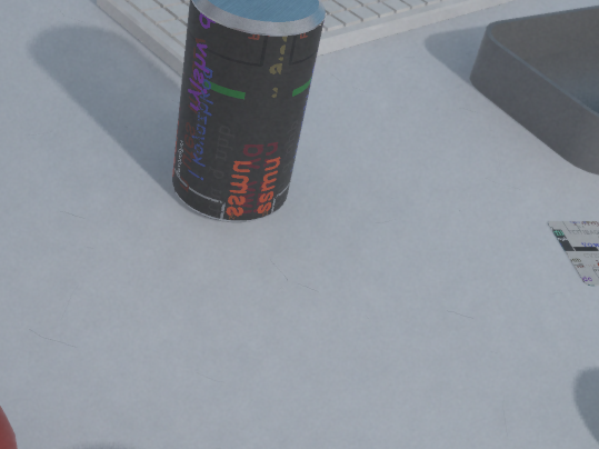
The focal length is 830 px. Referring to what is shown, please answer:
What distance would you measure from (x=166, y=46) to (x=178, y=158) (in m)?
0.146

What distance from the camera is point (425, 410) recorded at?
37.8 centimetres

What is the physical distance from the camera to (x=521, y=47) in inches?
25.49

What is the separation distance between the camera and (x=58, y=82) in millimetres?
526

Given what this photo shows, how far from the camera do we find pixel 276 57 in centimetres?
38.3

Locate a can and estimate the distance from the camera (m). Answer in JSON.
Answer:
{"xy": [243, 91], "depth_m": 0.393}

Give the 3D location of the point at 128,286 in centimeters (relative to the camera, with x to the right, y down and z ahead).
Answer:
(-8.3, 3.0, 40.3)

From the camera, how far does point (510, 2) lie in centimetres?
75.0

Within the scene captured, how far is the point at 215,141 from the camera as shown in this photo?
41.5cm

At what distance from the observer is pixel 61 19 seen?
58.7 cm

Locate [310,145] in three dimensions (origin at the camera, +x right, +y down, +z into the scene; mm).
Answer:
(7, -50, 521)

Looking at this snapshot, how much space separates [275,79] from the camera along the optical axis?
1.285ft
